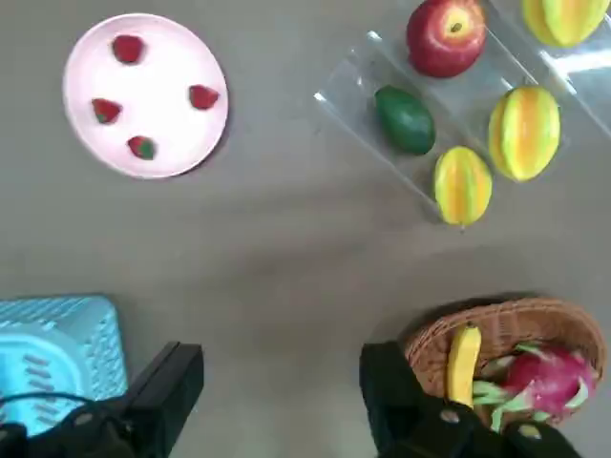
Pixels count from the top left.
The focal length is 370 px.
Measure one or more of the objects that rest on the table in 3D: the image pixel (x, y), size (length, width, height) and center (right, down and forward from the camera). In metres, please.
pink plate: [152, 93], [0.198, 0.197, 0.017], [-0.205, -0.168, 0.484] m

